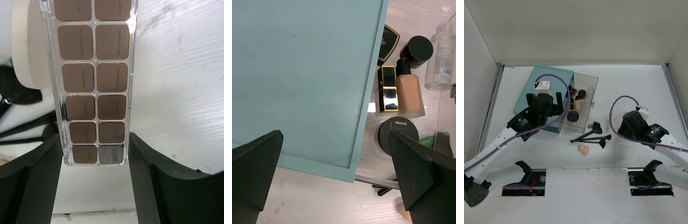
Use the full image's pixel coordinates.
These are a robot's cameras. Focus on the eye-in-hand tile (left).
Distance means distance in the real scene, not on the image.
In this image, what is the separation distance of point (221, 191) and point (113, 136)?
94 millimetres

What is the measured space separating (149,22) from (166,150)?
148 mm

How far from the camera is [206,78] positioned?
19.9 centimetres

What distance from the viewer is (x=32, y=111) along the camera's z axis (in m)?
0.252

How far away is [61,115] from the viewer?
12.5 centimetres

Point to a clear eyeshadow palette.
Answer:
[91, 79]

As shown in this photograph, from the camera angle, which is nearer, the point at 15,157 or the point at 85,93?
the point at 85,93

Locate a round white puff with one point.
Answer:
[26,51]

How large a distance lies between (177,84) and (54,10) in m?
0.153

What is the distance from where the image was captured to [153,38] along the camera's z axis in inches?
7.81

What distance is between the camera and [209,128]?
0.696ft

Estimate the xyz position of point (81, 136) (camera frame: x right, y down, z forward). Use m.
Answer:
(-0.022, 0.017, 0.131)

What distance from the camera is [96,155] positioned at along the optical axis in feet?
0.454

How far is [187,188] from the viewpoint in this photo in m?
0.047

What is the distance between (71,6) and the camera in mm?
95

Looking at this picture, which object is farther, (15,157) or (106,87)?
(15,157)

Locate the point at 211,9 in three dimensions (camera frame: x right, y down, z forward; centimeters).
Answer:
(9.5, -9.9, 18.2)

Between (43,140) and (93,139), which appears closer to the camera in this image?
(93,139)
